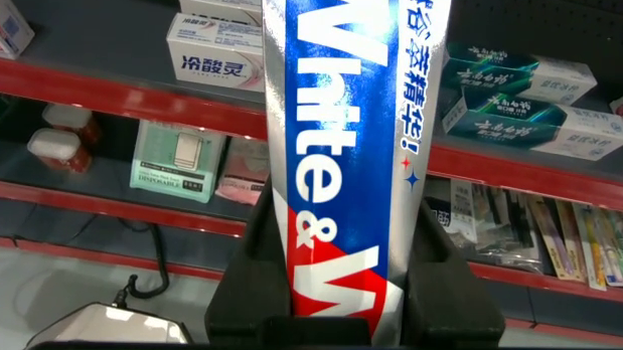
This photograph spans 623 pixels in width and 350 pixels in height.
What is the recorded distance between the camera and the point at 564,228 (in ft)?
2.841

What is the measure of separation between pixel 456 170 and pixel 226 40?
1.024 feet

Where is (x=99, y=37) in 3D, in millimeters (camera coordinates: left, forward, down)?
(253, 384, -164)

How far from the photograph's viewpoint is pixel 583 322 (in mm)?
1180

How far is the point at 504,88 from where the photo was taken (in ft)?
1.470

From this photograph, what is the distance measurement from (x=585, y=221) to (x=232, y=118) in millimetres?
977

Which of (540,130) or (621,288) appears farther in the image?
(621,288)

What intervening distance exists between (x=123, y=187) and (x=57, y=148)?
5.72 inches

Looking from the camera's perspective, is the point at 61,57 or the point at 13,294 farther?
the point at 13,294

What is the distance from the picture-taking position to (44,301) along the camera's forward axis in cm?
102.3

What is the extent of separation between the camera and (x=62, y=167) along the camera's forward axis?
711 millimetres

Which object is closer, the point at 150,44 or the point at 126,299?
the point at 150,44

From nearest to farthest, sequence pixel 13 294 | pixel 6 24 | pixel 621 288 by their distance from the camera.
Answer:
pixel 6 24, pixel 621 288, pixel 13 294

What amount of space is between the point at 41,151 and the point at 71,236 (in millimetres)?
473

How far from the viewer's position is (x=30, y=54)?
35.6cm

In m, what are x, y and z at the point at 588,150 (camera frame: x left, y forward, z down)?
(-0.351, 0.419, -0.032)

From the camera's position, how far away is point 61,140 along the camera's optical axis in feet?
2.197

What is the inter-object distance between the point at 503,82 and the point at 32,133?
0.955 metres

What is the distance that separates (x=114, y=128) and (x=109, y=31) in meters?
0.458

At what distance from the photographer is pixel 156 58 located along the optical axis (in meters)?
0.381

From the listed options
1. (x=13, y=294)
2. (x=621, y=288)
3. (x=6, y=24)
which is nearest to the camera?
(x=6, y=24)

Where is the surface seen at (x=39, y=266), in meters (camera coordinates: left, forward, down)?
(0.893, 1.056, 0.299)

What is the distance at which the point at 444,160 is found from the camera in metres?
0.407
